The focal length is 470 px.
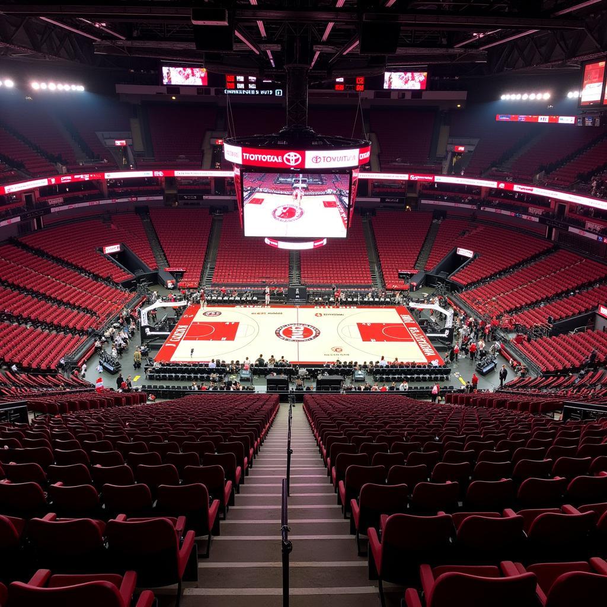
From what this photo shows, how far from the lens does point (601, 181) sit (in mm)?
34344

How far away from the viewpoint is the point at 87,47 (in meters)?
35.1

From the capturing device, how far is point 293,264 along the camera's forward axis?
4525cm

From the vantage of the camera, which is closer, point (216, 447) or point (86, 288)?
point (216, 447)

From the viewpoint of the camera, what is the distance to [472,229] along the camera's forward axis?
151ft

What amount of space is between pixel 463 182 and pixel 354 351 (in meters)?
22.1

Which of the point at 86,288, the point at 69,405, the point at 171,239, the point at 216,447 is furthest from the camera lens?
the point at 171,239

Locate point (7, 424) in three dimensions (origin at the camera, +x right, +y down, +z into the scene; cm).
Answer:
(-666, 273, 1052)

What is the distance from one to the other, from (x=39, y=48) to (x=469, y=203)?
1473 inches

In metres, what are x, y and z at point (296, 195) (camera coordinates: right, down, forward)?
(-0.43, -6.20, 26.97)

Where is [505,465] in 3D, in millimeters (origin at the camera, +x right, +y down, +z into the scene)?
(2822, 2267, 6543)

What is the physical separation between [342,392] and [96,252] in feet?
88.4

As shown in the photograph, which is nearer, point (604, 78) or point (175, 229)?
point (604, 78)

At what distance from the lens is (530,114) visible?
4322 centimetres

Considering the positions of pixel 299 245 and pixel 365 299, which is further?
pixel 365 299

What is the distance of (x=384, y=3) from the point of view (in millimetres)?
12969

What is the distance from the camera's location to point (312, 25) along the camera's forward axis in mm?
16812

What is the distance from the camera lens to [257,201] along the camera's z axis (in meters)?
26.6

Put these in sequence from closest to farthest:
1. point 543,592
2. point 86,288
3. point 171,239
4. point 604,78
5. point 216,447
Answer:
point 543,592 → point 216,447 → point 604,78 → point 86,288 → point 171,239

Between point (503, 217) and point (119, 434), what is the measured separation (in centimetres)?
4451

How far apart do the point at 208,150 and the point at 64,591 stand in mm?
50397

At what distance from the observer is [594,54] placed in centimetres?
2119

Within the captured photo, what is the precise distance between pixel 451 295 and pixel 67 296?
3093cm
